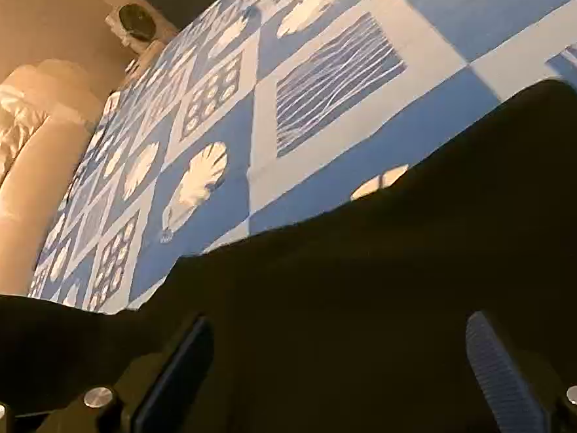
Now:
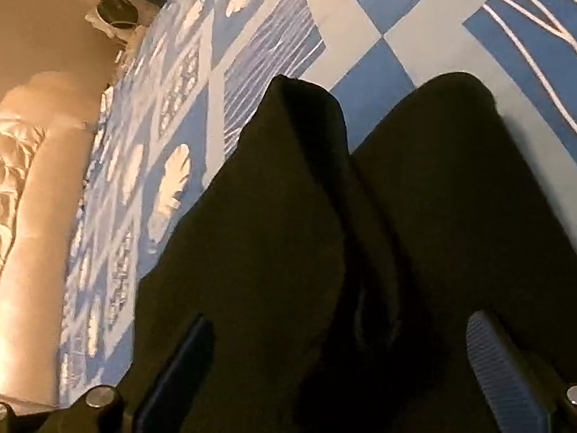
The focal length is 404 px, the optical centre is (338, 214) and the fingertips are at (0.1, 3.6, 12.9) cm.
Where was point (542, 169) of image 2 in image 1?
out of view
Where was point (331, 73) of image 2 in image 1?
[412, 89]
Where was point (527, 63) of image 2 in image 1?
out of view
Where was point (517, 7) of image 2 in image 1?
out of view
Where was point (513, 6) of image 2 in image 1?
out of view
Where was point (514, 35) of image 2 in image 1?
out of view
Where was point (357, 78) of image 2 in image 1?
[440, 96]
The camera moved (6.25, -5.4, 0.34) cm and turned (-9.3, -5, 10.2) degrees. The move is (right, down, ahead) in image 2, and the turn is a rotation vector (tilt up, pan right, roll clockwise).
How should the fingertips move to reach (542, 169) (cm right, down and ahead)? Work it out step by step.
In image 1: out of view, so can't triangulate
Estimated depth ≈ 13.7 cm
Right of the camera ≈ 7.6 cm
Down from the camera ≈ -1.7 cm
From the fingertips = (right, down, depth) - fingertips = (7.6, -1.7, 13.7) - (0.1, 3.6, 12.9) = (7.5, -5.3, 0.8) cm
Would closing now pinch that exact spot? no
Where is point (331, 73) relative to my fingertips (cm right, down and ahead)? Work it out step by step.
In image 1: (412, 89)
Lens distortion: small
Corrected for the turn = (412, 89) rotated by (9.3, 5, -10.2) degrees = (424, -6)
Shift in x = 424 - 331 = 93 px
Pixels from centre = 424 - 338 = 86 px
Depth = (focal length × move right - pixels from centre × move ahead) / shift = (404 × 6.25 - 86 × 0.34) / 93 = (2525 - 29.24) / 93 = 2495.76 / 93 = 26.8 cm
Right of the camera ≈ -0.5 cm
Down from the camera ≈ -9.8 cm
From the fingertips = (right, down, depth) - fingertips = (-0.5, -9.8, 26.8) - (0.1, 3.6, 12.9) = (-0.6, -13.4, 13.9) cm
Would closing now pinch that exact spot? no
